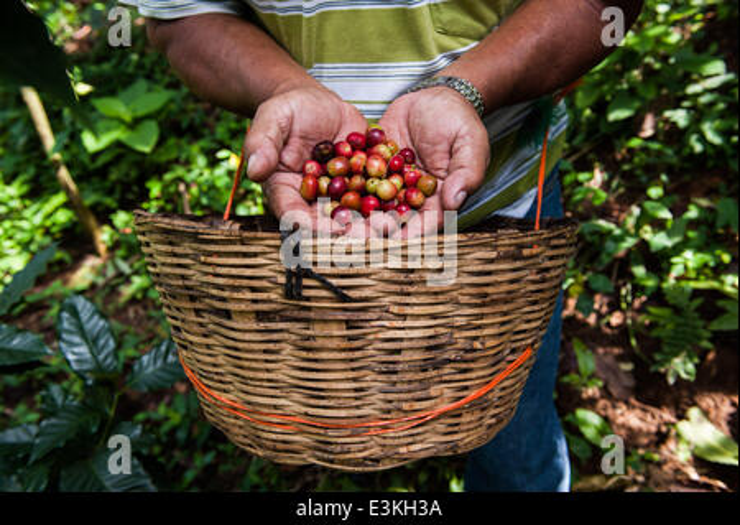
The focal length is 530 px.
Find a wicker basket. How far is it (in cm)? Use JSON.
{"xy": [360, 344], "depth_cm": 39.7}
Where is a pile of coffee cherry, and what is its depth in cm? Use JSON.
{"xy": [365, 176], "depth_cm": 59.5}
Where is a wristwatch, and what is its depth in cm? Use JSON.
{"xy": [456, 86], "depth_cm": 47.9}
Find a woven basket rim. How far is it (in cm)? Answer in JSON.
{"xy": [272, 226], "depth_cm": 49.2}
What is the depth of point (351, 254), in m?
0.373
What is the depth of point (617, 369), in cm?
90.1
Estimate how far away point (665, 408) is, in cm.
84.1
